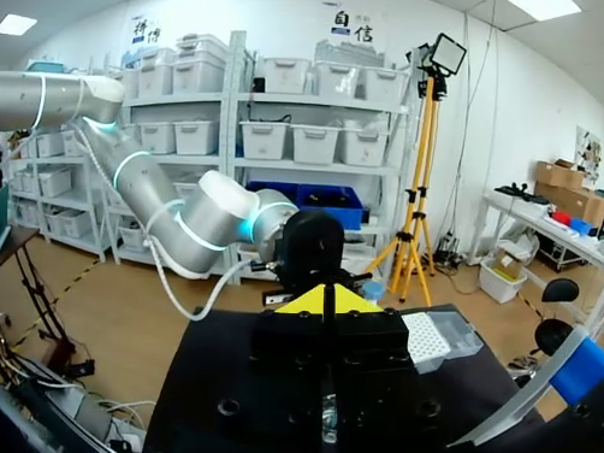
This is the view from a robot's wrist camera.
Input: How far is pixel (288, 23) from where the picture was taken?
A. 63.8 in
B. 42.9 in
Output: A
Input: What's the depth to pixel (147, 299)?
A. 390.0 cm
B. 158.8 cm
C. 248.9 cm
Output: B
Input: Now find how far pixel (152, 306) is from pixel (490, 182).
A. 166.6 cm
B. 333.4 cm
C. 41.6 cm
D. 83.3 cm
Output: B
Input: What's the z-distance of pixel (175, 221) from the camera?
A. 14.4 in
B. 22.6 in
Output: A
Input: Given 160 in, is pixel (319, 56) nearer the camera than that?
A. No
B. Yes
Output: B
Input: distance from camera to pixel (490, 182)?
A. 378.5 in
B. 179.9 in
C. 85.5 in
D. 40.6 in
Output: C
